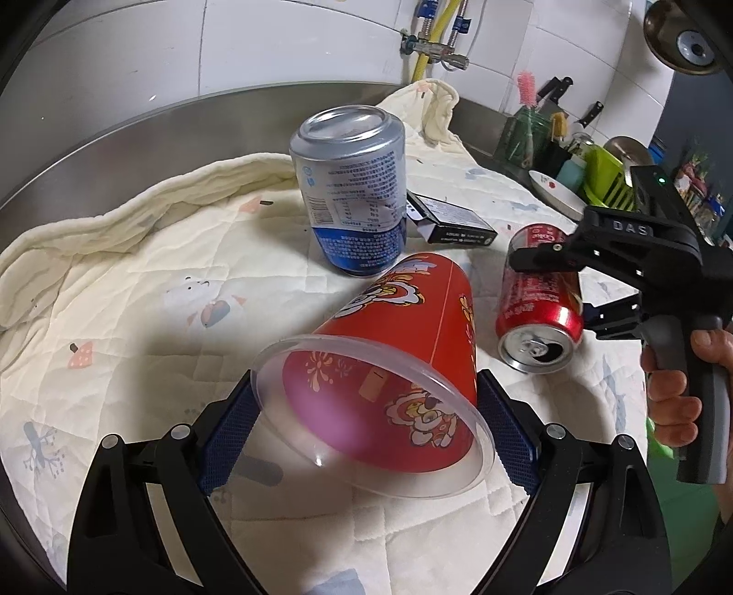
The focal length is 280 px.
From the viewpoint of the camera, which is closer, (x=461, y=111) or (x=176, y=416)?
(x=176, y=416)

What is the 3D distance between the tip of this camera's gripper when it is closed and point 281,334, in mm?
66

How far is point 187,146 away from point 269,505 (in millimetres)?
264

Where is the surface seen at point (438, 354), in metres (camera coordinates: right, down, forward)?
(0.021, 0.018, 0.083)

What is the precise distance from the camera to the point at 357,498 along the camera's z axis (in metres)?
0.113

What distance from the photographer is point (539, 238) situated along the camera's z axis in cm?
18.8

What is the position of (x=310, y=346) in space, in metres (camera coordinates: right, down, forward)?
(-0.017, 0.015, 0.080)

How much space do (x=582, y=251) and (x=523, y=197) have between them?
0.356 m

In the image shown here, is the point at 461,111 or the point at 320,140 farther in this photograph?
the point at 461,111

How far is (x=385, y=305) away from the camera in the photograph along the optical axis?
10.4 cm

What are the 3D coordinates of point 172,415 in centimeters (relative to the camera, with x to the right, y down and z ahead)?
(-10.7, 6.6, 11.7)

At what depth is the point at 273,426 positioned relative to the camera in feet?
0.368

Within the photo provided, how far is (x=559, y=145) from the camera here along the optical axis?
59.8cm

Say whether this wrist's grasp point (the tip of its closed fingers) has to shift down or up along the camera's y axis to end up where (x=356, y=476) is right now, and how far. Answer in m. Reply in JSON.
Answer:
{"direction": "down", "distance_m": 0.054}

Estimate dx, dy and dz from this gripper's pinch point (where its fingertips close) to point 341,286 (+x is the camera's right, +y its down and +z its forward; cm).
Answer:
(-2.0, -4.2, 7.4)

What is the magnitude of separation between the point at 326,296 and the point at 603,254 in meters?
0.185

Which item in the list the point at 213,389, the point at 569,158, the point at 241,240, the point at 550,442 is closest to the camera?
the point at 550,442

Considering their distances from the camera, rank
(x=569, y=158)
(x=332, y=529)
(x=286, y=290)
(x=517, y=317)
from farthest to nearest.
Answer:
(x=569, y=158) > (x=286, y=290) > (x=517, y=317) > (x=332, y=529)

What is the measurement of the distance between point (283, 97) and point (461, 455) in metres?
0.339

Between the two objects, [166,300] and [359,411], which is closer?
[359,411]

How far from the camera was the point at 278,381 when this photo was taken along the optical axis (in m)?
0.107

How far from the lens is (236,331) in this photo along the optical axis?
0.531 feet

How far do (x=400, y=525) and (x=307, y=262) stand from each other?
18.9 cm

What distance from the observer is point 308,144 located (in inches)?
4.98

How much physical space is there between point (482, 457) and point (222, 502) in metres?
0.119

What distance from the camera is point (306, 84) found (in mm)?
254

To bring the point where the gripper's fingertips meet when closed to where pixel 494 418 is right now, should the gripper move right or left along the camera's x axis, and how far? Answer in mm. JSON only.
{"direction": "right", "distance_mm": 45}
